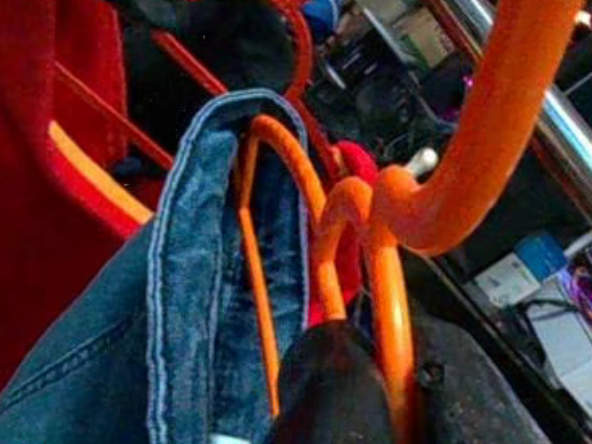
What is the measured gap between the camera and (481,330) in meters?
1.07

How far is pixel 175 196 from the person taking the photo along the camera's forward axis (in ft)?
0.54

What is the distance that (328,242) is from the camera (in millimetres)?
117

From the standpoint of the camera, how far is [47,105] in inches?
12.42

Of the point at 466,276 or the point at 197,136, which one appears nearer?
the point at 197,136

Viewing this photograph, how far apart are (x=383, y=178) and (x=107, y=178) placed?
0.30m

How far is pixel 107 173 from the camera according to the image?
367 mm

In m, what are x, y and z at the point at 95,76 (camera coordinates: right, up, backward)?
(-0.104, 0.075, -0.353)

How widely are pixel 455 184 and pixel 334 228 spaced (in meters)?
0.05

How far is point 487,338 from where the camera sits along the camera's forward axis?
3.521 feet

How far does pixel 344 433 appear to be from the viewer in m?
0.06

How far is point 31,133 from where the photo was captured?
0.32m

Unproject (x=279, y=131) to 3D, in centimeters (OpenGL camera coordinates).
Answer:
(-0.4, 2.4, -17.6)

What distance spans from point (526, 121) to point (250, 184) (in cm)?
14.8

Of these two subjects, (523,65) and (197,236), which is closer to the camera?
(523,65)
